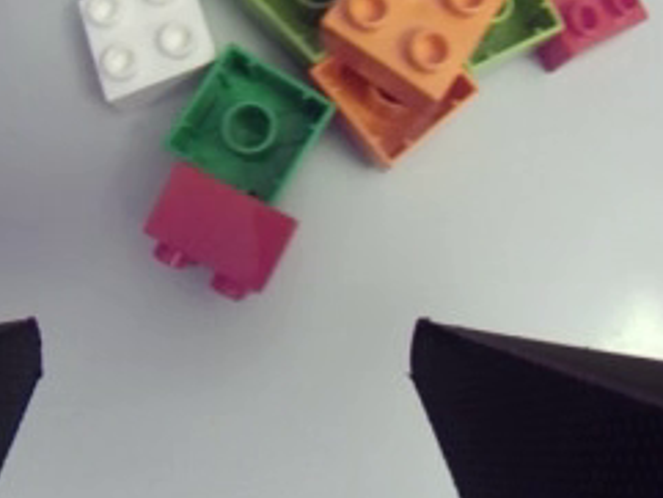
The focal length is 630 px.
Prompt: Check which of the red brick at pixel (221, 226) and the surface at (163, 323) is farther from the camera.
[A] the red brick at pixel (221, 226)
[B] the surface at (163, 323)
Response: B

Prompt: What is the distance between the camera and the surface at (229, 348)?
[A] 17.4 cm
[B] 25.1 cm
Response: A

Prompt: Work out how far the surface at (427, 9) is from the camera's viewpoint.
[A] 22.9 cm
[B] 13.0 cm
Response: B

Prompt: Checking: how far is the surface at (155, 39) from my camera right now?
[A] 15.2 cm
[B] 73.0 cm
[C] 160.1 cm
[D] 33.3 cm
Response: A

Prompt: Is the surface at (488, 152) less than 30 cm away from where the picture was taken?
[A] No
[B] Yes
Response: B

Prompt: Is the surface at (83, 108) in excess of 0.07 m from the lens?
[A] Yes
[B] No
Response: A

